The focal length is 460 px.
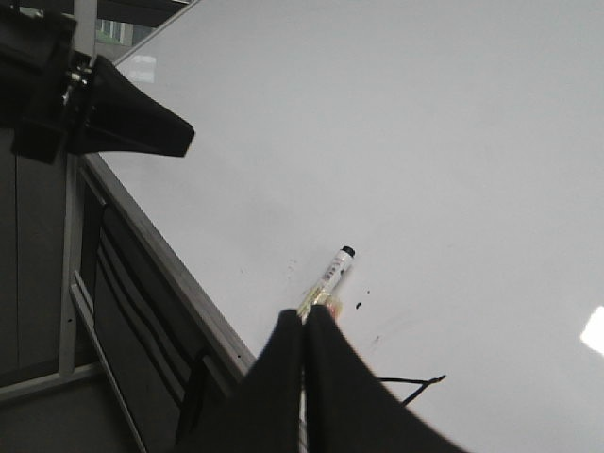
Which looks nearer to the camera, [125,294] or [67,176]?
[125,294]

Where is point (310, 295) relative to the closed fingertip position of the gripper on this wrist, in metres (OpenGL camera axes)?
(0.003, -0.045, -0.329)

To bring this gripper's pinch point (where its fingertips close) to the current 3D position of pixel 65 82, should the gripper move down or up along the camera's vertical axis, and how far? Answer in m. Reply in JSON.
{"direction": "up", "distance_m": 0.104}

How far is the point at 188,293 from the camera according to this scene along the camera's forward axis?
1.648 ft

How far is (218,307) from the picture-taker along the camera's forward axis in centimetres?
47.8

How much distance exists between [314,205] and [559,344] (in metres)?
0.266

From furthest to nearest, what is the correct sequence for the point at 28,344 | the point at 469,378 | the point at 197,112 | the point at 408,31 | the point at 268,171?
the point at 28,344, the point at 197,112, the point at 408,31, the point at 268,171, the point at 469,378

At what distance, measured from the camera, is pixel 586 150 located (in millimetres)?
431

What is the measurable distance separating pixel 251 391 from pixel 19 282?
3.878ft

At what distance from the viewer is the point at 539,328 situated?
0.360 meters

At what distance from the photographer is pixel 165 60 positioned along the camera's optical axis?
81.6 cm

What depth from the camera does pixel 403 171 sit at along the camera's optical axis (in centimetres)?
49.5

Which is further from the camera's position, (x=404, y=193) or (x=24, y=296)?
(x=24, y=296)

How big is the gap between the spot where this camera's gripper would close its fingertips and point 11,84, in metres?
0.214

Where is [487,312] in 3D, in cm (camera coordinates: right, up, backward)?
(14.9, -7.9, -38.1)

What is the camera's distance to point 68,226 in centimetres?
104.4

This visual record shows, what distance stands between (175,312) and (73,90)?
43.2 centimetres

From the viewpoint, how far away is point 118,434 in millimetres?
1241

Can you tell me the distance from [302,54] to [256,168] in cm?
21.3

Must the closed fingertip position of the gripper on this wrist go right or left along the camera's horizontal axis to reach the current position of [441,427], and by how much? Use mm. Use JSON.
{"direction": "right", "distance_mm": 100}

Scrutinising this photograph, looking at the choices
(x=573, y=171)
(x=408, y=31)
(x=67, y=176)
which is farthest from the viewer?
(x=67, y=176)

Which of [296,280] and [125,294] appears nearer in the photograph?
[296,280]

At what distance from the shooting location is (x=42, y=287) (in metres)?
1.107

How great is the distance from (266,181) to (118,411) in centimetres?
105.5

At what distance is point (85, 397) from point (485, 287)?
1277 mm

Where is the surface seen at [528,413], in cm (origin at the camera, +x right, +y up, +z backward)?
(15.8, -14.0, -33.1)

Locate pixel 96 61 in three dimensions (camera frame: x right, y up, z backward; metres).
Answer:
(-0.118, 0.088, -0.264)
